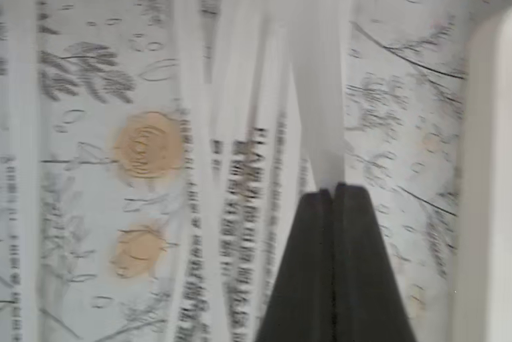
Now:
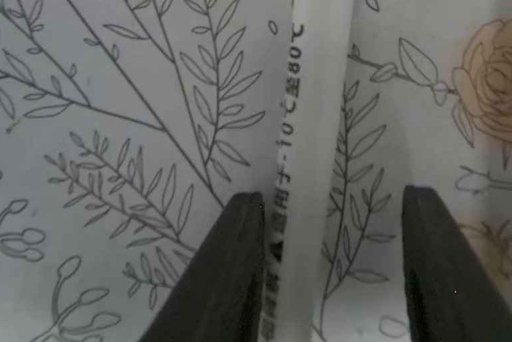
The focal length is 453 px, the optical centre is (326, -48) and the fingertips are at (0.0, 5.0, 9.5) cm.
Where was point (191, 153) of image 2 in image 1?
out of view
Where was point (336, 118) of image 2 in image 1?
[40, 196]
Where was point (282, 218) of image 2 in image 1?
[15, 260]
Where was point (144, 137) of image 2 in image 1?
out of view
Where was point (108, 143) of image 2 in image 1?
out of view
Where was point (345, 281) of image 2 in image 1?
[69, 285]
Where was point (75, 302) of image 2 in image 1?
out of view
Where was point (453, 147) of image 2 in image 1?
[119, 190]
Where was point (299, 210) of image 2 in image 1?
[25, 252]
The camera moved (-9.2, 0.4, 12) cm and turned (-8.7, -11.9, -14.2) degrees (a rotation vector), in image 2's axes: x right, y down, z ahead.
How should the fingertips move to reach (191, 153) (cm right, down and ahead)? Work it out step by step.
In image 1: out of view, so can't triangulate
Estimated depth ≈ 9.8 cm
Right of the camera ≈ -2.9 cm
Down from the camera ≈ 4.1 cm
From the fingertips = (right, down, depth) - fingertips = (-2.9, 4.1, 9.8) - (0.0, 5.0, 9.5) = (-2.9, -0.9, 0.3) cm
Between the fingers? maybe
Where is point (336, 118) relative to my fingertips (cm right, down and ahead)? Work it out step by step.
In image 1: (40, 196)
Lens distortion: small
With the camera's turn undone = (40, 196) rotated by (8.7, 11.9, 14.2) degrees = (134, 40)
Disparity in x = 134 - 336 = -202 px
Pixels from centre = 134 - 326 = -192 px
Depth = (focal length * move right - pixels from centre * move ahead) / disparity = (453 * (-9.2) - (-192) * 12) / (-202) = (-4167.6 - (-2304)) / (-202) = -1863.6 / (-202) = 9.2 cm
Right of the camera ≈ 0.2 cm
Down from the camera ≈ 3.2 cm
From the fingertips = (right, down, depth) - fingertips = (0.2, 3.2, 9.2) - (0.0, 5.0, 9.5) = (0.2, -1.8, -0.3) cm
Between the fingers? maybe
